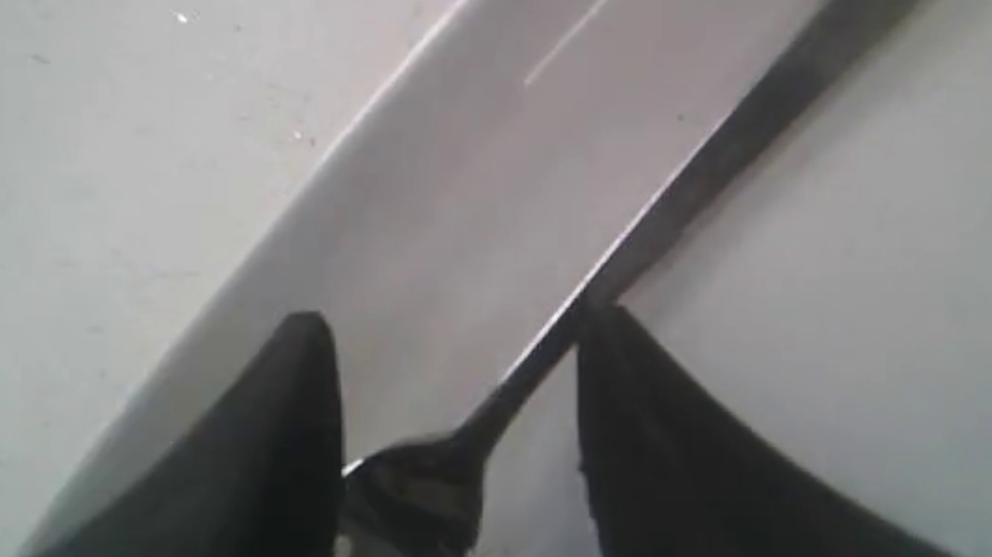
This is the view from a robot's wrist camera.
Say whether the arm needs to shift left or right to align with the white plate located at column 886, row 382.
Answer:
right
